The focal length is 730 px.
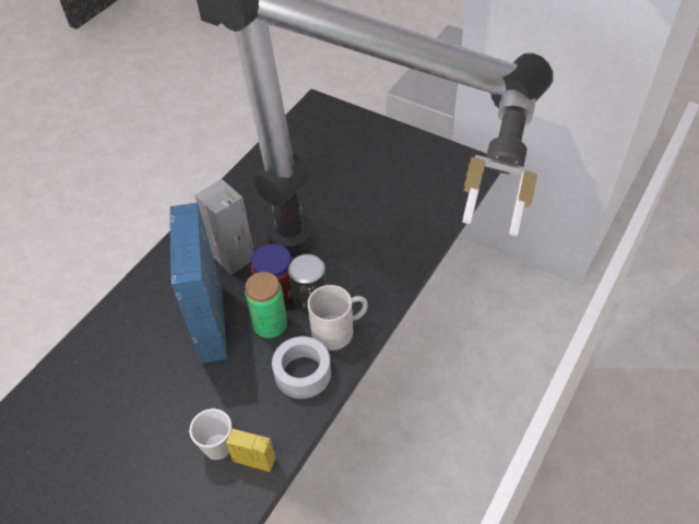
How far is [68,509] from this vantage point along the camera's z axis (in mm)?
1295

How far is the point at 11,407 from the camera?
1426mm

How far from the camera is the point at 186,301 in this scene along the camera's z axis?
1.31 m

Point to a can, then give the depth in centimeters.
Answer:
(306, 278), 146.0 centimeters

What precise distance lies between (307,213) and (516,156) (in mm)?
627

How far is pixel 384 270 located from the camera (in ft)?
5.27

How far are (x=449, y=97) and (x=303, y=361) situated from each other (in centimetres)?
162.3

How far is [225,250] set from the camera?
5.071 feet

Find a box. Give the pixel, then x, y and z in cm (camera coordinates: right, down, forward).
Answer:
(226,225), at (-25.3, -7.5, 150.0)

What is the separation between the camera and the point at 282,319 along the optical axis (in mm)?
1478

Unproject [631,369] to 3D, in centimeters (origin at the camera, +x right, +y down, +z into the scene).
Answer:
(87.8, 33.5, 225.6)

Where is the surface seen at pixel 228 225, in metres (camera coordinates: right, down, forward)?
(-0.249, -0.076, 1.504)

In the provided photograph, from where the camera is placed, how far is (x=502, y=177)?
2.30m

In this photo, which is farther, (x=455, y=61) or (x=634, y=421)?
(x=634, y=421)

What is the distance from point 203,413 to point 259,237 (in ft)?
1.62

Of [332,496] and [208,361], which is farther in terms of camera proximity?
[332,496]

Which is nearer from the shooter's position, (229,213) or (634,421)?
(229,213)

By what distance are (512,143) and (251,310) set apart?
1.950 feet

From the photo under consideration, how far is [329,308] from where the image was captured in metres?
1.51
